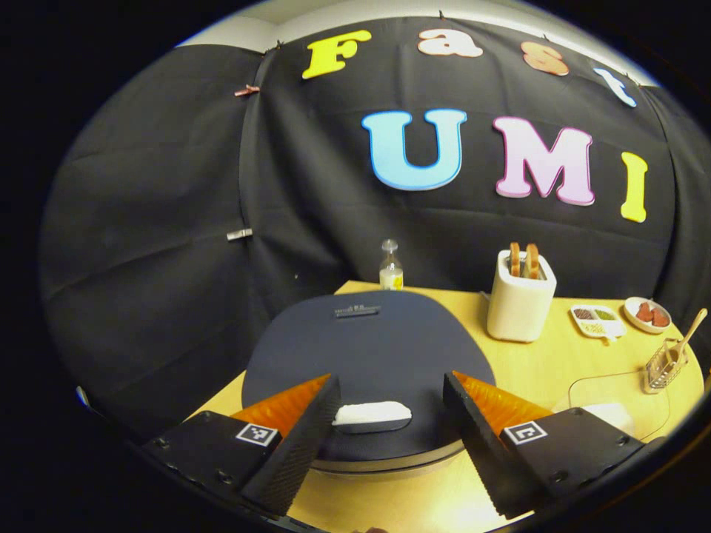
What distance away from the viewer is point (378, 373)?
0.174 meters

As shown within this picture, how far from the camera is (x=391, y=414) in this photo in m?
0.131

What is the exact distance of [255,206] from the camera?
83.3cm

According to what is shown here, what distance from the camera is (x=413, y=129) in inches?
23.17

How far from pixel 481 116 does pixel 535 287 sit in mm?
584

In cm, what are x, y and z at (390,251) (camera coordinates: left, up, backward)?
(-9.3, 4.6, -62.6)

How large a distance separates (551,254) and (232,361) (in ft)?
3.952

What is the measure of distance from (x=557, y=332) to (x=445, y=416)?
496 millimetres

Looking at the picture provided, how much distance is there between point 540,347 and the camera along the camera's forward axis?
364 millimetres

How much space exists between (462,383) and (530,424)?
0.205ft

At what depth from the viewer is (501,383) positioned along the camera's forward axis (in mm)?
309

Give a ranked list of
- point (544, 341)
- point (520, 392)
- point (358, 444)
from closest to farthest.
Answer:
point (358, 444) → point (520, 392) → point (544, 341)

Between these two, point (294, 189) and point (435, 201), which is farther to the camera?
point (294, 189)

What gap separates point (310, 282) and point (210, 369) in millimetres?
556

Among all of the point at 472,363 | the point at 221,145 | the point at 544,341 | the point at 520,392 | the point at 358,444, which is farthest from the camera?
the point at 221,145

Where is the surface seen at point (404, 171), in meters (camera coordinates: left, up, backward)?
(-0.138, 0.324, -0.642)

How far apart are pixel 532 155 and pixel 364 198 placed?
21.84 inches

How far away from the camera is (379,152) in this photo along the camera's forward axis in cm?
64.8

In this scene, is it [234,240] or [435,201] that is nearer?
[435,201]

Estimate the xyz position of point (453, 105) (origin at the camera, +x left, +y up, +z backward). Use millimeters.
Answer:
(-271, 565, -513)

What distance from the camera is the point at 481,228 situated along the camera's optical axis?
2.007 ft

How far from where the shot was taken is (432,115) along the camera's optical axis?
551 mm

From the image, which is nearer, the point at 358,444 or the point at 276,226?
the point at 358,444
